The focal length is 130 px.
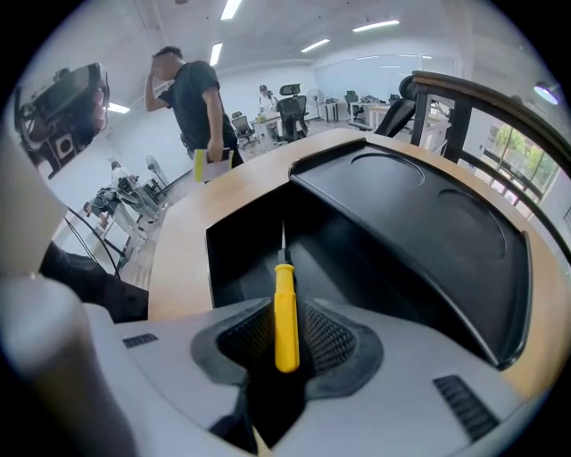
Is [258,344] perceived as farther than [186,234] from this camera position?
No

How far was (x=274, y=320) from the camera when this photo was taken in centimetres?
10.1

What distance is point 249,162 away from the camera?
17.41 inches

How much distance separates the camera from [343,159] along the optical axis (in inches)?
5.89

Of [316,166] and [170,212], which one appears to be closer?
[316,166]

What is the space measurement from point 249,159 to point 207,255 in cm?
354.9

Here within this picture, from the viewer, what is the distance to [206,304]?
14.4cm

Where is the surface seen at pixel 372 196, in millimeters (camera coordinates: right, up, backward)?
(72, 29, -101)

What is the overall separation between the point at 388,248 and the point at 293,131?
2351 millimetres

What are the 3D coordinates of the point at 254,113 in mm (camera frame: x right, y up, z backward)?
(-1053, 3862, -3516)

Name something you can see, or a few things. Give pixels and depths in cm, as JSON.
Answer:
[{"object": "screwdriver", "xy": [285, 328], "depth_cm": 9.7}]

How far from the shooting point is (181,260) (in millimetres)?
206

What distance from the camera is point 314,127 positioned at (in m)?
3.766

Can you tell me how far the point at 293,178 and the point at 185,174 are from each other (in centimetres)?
558.0

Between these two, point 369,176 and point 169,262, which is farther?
point 169,262

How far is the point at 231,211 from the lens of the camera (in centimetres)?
26.1

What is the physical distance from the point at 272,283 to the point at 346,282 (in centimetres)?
7.7

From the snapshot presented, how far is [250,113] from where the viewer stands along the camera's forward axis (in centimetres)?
347.3
